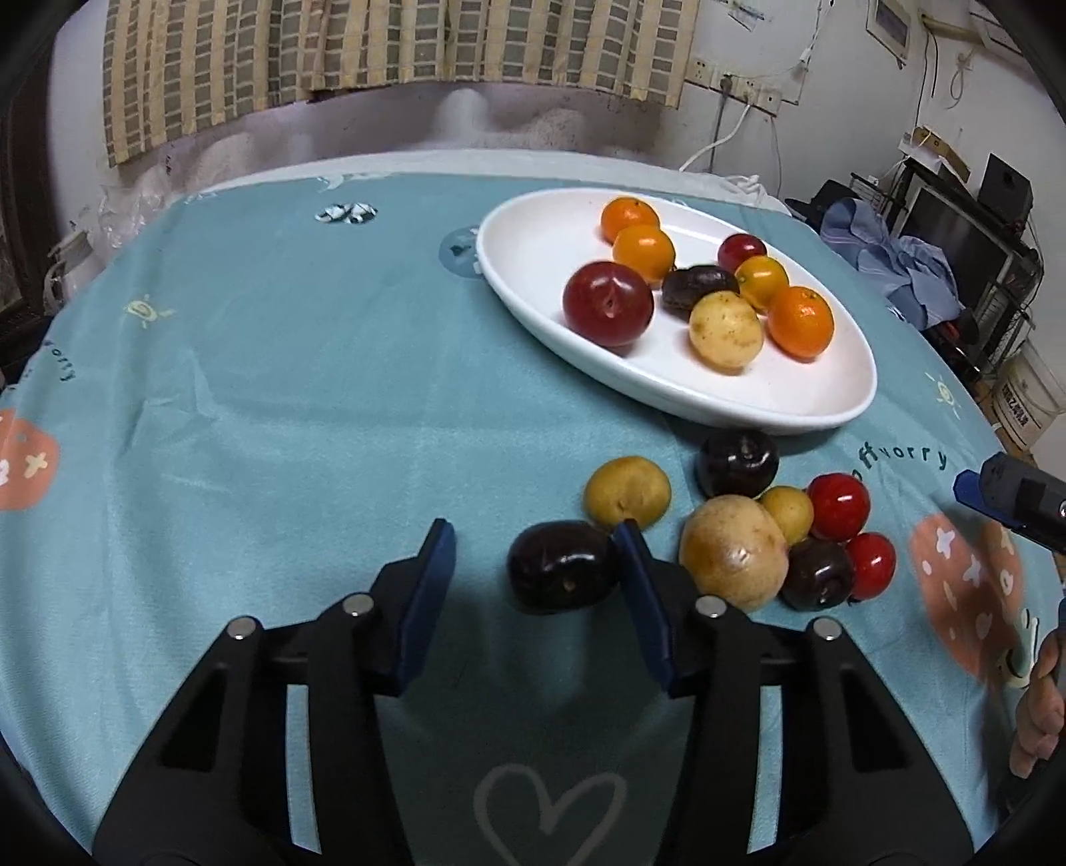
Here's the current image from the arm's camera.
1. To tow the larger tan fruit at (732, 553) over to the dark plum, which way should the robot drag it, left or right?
left
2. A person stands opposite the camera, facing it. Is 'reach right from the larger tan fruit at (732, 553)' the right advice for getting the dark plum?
yes
